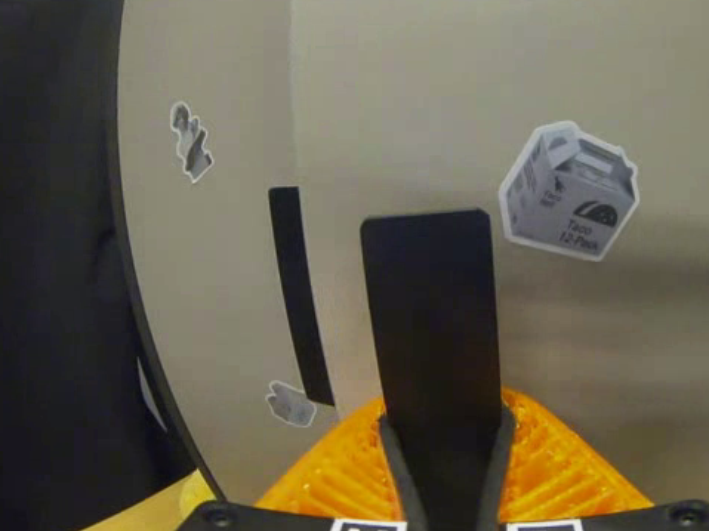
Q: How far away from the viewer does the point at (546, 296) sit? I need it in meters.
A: 0.143 m
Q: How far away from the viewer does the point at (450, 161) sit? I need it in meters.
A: 0.143 m
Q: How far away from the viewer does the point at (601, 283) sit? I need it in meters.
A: 0.134 m
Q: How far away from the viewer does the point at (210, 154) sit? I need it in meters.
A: 0.208 m
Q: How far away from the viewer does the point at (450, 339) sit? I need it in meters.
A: 0.129 m
